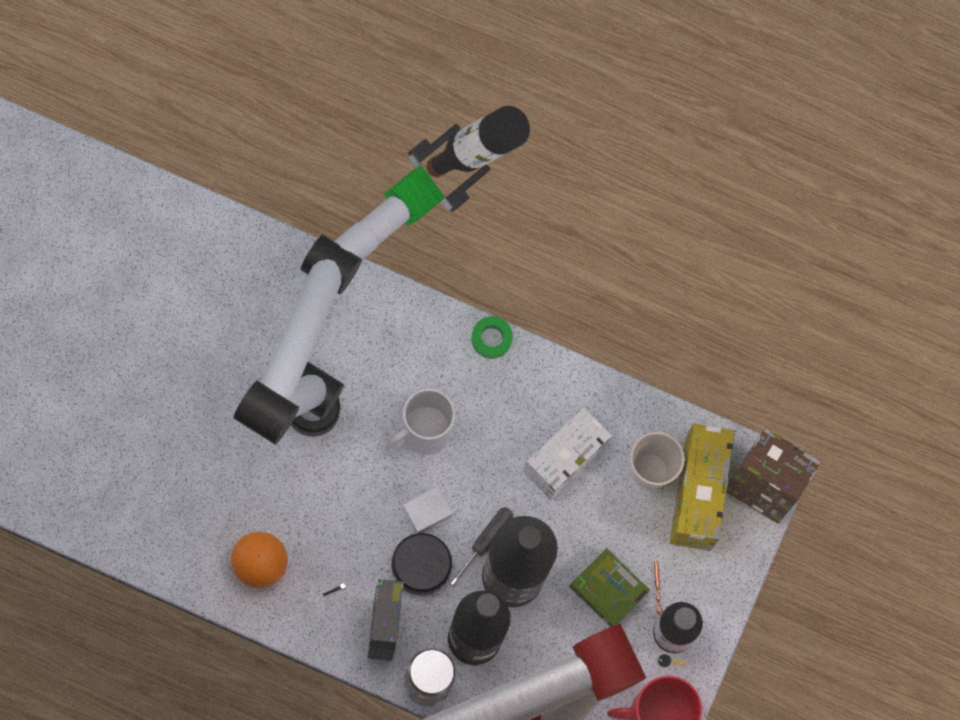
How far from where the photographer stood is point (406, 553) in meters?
4.335

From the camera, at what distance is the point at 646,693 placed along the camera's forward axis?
434.0 cm

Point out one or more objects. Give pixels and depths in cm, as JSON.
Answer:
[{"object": "can", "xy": [421, 564], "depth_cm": 433.2}]

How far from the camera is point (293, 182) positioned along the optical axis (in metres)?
5.226

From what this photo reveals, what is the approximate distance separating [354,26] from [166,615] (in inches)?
41.93

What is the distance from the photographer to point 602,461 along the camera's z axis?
4419mm

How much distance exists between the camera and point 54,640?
501.9cm

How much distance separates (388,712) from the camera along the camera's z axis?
5025 mm

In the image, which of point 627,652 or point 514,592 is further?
point 514,592

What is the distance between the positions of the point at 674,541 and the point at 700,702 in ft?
0.801

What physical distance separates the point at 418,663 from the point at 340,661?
0.531 feet

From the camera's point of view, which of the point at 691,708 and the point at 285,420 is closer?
the point at 285,420

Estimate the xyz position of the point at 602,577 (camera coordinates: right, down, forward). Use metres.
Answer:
(0.173, 0.307, 4.352)

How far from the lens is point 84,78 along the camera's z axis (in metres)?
5.247

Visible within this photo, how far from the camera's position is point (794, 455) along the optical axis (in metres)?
4.257

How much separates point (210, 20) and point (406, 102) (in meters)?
0.365

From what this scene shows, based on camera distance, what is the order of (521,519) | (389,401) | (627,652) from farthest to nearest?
1. (389,401)
2. (521,519)
3. (627,652)

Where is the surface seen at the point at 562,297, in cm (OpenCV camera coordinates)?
(13.9, -10.5, 520.8)
